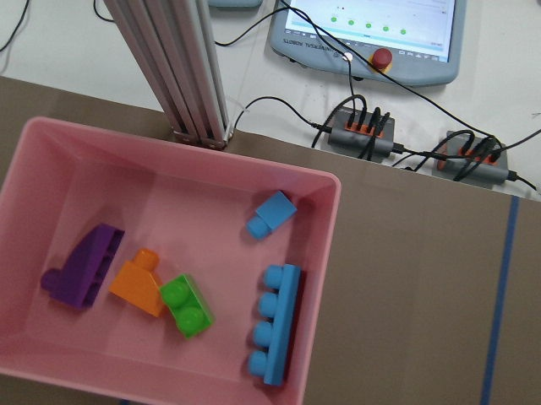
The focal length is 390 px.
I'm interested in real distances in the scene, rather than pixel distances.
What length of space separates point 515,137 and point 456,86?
122mm

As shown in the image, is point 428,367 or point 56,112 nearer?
point 428,367

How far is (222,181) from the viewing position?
468mm

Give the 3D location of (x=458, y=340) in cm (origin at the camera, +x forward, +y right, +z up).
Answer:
(45.3, 21.7, -16.2)

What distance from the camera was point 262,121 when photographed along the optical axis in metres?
0.62

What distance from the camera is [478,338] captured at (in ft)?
1.49

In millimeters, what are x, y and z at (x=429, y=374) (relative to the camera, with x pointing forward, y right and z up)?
(445, 180, -198)

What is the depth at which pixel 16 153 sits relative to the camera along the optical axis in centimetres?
38.2

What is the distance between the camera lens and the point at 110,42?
2.098 feet

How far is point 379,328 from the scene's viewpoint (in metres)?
0.45

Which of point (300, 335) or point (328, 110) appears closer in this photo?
point (300, 335)

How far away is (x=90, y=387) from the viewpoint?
0.34 m

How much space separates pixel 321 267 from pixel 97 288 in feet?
0.85

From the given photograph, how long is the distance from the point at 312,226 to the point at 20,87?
0.42 metres

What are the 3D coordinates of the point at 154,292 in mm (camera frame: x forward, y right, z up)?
(428, -128, -100)

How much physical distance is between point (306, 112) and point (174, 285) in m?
0.35

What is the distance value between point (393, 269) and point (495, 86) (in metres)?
0.39

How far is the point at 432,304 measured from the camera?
0.46m

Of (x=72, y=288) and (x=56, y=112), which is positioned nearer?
(x=72, y=288)

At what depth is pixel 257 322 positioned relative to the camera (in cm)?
45.0

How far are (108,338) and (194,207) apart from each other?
0.581 ft

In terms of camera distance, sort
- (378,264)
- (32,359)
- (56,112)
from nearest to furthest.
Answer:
(32,359) < (378,264) < (56,112)

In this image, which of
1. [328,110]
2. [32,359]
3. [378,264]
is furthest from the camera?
[328,110]
